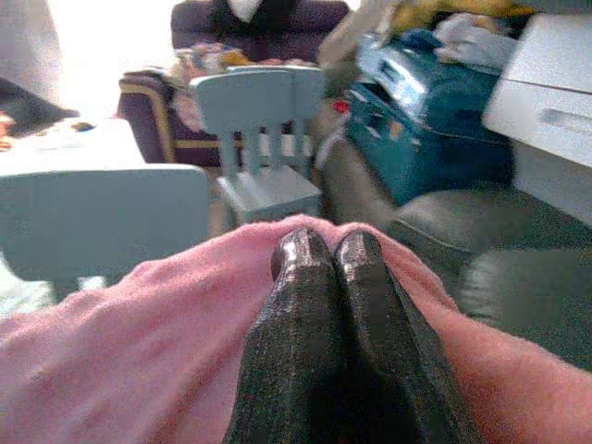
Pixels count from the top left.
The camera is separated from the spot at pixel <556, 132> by 0.56 m.
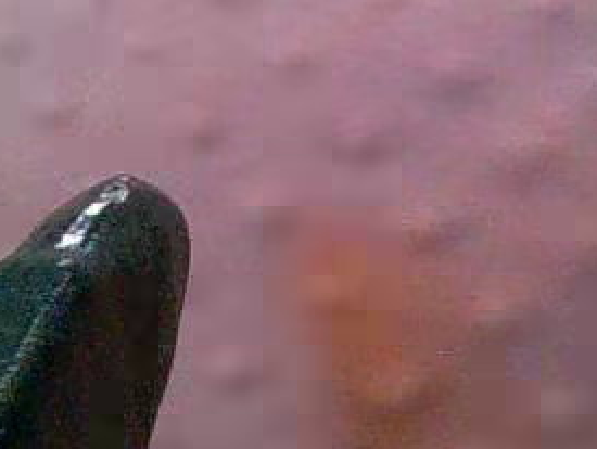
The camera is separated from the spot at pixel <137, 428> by 0.09 m.
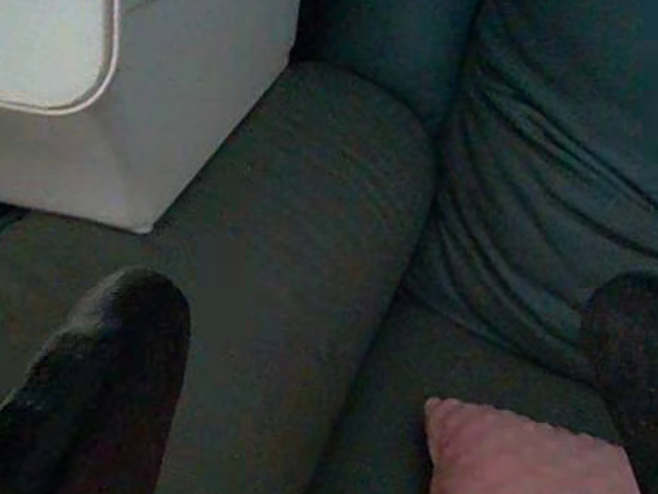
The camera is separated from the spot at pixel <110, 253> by 0.37 m.
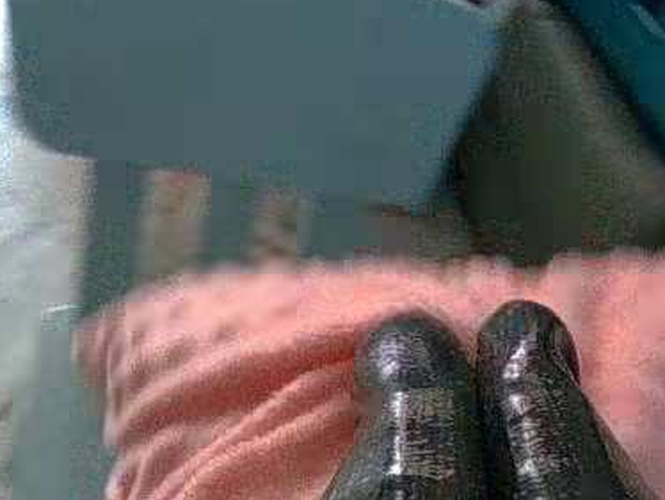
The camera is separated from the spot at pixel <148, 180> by 0.62 m.
